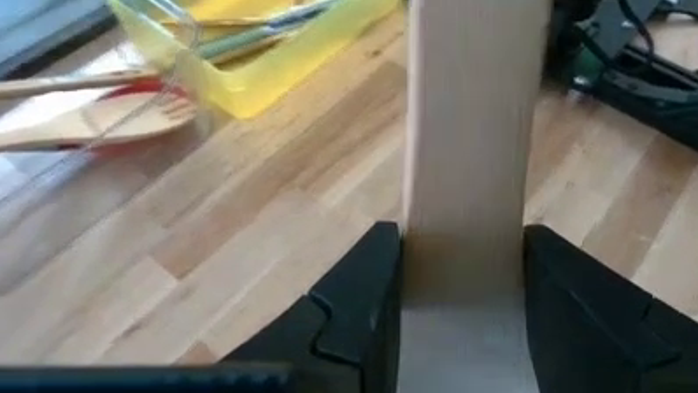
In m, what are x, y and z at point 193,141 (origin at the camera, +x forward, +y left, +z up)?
(0.518, 0.136, 0.050)

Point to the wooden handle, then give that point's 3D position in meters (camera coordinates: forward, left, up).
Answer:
(456, 251), at (0.098, -0.019, -0.009)

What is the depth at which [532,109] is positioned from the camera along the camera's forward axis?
8.9cm

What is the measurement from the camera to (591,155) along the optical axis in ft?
1.624

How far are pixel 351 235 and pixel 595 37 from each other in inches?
11.90

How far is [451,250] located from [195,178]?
42.5cm

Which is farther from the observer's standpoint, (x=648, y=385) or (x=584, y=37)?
(x=584, y=37)

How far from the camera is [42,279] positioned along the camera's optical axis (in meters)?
0.450

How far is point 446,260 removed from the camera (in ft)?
0.323

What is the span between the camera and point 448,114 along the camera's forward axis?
0.090 m

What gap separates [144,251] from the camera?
0.459 m

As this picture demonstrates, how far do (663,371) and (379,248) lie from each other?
4.8 cm

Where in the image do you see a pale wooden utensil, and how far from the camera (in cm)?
(479, 67), 8.7 cm

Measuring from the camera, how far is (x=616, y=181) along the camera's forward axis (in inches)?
18.82

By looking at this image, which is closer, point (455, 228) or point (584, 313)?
point (584, 313)

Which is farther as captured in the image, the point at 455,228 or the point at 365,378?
the point at 455,228

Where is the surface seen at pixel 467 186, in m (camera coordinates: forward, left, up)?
(0.094, -0.020, 0.002)

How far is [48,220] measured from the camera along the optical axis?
1.569 feet

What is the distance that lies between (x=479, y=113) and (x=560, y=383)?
0.042 m
